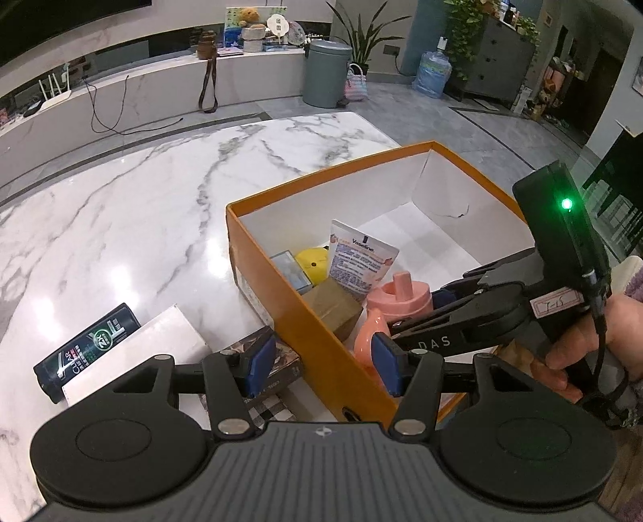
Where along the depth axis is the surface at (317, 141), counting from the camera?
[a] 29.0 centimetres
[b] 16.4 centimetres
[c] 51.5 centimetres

c

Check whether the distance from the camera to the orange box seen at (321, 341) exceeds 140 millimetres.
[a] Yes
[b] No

a

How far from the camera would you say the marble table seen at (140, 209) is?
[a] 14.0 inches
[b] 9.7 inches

a

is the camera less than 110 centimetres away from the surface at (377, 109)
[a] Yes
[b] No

b

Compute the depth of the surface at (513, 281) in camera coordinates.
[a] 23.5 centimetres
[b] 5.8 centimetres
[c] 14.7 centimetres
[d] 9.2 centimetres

c

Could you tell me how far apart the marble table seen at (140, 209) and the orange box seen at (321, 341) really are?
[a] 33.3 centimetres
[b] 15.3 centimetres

a

